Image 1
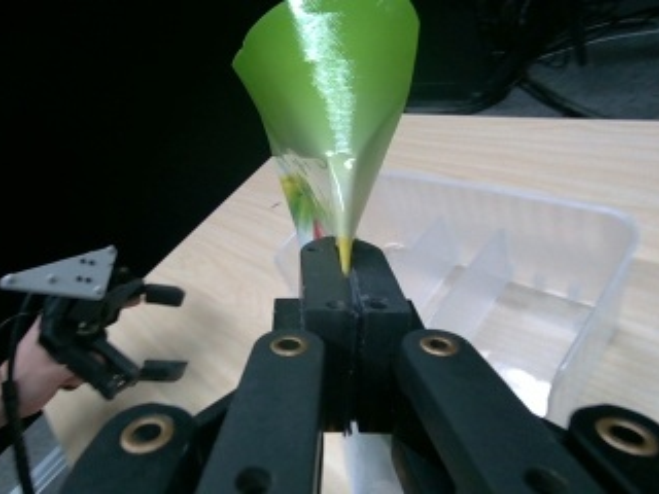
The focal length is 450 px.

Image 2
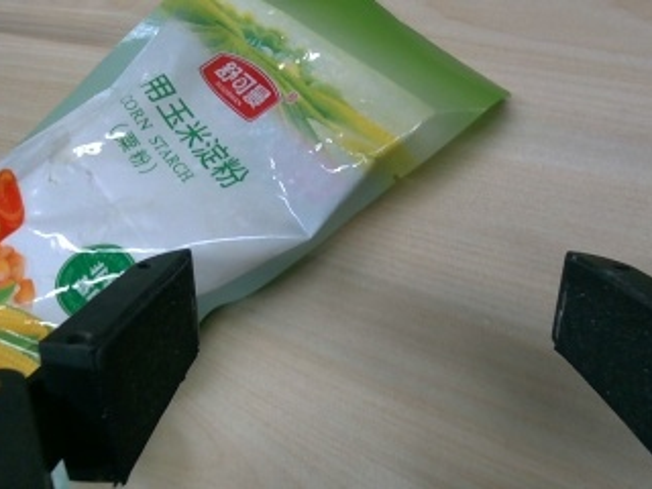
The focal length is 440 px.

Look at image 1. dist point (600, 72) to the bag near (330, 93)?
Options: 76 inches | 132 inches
76 inches
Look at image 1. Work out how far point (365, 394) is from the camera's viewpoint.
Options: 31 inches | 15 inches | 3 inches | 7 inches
3 inches
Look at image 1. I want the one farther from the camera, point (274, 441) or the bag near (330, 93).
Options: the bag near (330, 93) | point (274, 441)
the bag near (330, 93)
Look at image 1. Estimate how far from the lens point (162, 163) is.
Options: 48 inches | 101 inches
48 inches
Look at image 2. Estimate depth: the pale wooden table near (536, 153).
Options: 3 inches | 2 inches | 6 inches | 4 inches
6 inches
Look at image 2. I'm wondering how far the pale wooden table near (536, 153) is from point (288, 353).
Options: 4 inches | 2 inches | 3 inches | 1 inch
4 inches
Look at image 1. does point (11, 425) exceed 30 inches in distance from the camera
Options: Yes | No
No
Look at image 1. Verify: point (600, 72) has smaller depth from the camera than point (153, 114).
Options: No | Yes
No
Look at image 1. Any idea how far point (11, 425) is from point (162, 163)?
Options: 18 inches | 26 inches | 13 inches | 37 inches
37 inches
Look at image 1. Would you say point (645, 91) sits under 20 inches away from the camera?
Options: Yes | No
No
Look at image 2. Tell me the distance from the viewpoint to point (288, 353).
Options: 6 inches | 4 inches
6 inches
